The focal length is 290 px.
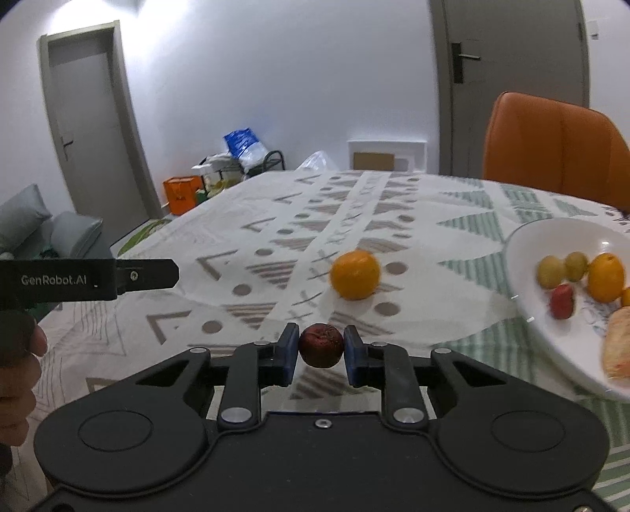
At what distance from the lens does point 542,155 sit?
508 mm

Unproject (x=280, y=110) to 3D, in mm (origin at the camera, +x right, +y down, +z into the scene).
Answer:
(-273, -958, 1693)

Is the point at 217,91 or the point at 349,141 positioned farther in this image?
the point at 217,91

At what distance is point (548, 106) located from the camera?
0.485 meters

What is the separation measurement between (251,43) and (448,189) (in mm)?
1810

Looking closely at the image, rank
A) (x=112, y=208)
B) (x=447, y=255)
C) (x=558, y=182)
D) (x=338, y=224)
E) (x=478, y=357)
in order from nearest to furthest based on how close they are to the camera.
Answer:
(x=478, y=357), (x=447, y=255), (x=338, y=224), (x=558, y=182), (x=112, y=208)

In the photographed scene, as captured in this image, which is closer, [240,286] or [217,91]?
[240,286]

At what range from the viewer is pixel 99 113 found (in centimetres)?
174.2

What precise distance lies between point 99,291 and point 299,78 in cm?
180.0

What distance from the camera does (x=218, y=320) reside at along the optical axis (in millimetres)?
223

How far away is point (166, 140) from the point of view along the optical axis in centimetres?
219.3

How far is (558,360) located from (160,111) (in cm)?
282.1

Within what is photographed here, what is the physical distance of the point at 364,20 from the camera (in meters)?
1.187

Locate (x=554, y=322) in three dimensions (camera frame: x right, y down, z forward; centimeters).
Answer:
(16.7, 4.5, 16.1)

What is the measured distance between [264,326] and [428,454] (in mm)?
180

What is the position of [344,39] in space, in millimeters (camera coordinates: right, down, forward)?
(116, -1224, 1294)

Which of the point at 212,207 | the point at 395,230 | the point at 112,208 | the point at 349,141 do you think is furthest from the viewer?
the point at 112,208

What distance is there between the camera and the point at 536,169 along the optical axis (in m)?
0.516

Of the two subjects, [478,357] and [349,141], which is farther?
[349,141]

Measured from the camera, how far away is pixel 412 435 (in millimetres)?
50

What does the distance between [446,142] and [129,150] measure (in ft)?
8.387

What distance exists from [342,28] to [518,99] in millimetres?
1236

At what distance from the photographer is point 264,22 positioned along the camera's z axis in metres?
1.361
